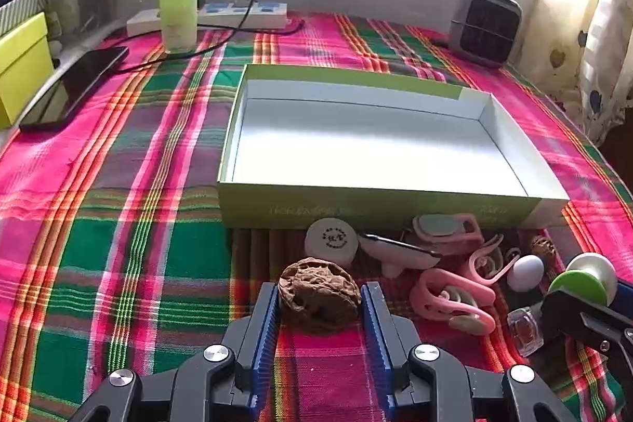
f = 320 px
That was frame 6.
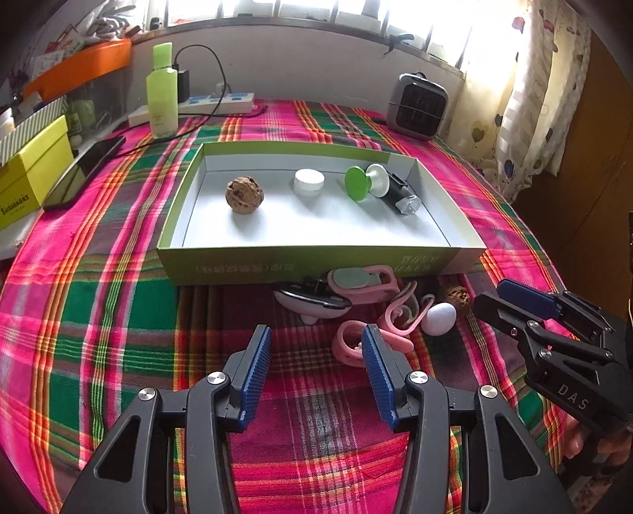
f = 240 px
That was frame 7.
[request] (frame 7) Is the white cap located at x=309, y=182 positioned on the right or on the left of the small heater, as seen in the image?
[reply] left
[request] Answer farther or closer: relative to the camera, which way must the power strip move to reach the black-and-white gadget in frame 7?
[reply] closer
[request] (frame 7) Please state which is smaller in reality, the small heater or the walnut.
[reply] walnut
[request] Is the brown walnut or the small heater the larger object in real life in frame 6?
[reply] small heater
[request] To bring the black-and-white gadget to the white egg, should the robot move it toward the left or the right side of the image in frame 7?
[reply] right
